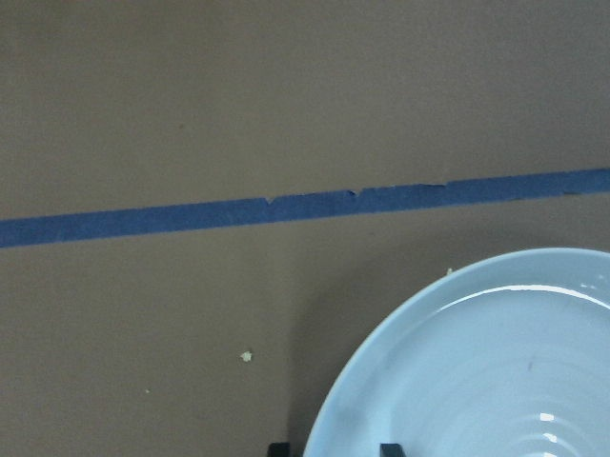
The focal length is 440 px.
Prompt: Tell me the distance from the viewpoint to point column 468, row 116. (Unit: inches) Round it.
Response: 7 inches.

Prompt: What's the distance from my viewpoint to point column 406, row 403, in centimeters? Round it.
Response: Somewhere near 16 centimeters.

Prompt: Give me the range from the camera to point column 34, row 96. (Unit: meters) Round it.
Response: 0.16 meters or so.

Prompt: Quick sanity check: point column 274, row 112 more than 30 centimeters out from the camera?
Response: nope

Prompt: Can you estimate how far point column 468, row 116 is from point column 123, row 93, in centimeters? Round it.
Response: approx 13 centimeters

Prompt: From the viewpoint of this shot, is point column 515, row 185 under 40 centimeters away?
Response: yep

